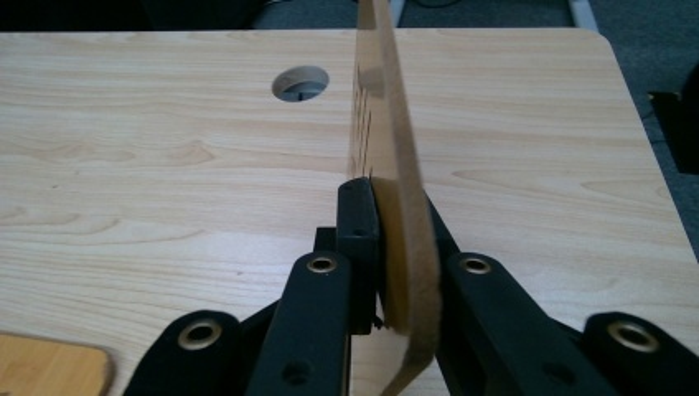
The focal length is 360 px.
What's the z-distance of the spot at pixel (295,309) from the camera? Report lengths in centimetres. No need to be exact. Close to 6 centimetres.
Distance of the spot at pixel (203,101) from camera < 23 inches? Yes
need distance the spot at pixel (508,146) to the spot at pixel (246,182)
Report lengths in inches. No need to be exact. Roughly 7 inches in a straight line.
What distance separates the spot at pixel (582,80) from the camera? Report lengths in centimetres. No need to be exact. I'd estimate 27 centimetres.
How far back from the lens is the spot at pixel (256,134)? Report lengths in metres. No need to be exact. It's about 0.28 metres away.
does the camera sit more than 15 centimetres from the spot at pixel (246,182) Yes
